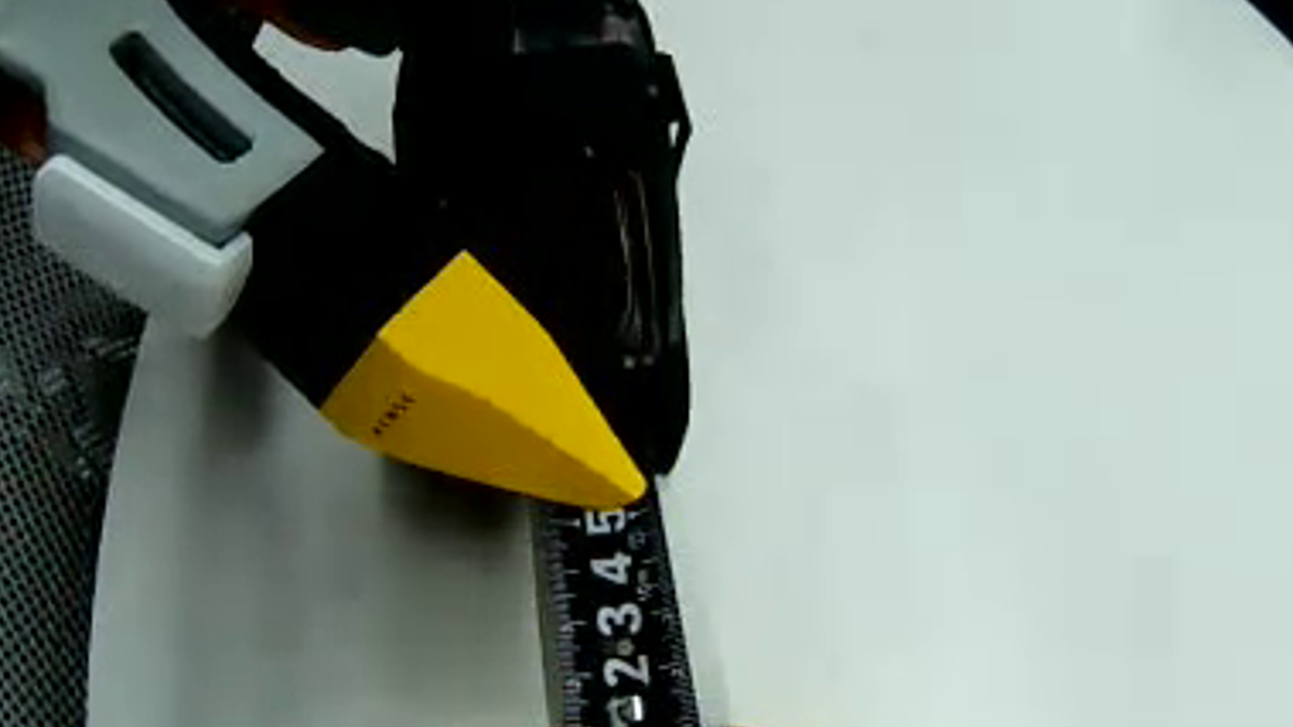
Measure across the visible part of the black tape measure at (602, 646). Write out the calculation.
Actual size ~ 2.2 cm
Edges: (553, 655), (684, 633)
Size in the image = sqrt((684 - 553)**2 + (655 - 633)**2) = 133 px
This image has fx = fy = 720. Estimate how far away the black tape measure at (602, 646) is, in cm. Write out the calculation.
Depth = focal length * actual size / size in the image = 720 * 2.2 / 133 = 11.9 cm
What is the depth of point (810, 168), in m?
0.196
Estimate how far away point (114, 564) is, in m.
0.149
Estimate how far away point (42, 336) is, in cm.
17.8
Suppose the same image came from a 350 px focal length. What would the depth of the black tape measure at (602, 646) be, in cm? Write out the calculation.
Depth = focal length * actual size / size in the image = 350 * 2.2 / 133 = 5.8 cm
